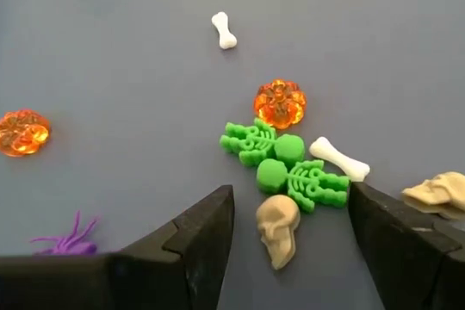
### Is the white bone at pixel (324, 151) within 5 centimeters of the gripper's line of approach? True or false?
true

### How far to the left or right of where the gripper is pointing is the purple spider at pixel (70, 245)?
Compared with the fingertips, the purple spider at pixel (70, 245) sits off to the side by 9 centimeters to the left.

### How far must the end effector move forward until its tips are level with the white bone at pixel (324, 151)?
Measured along the approach axis, the fingertips are short of the white bone at pixel (324, 151) by 1 centimeter.

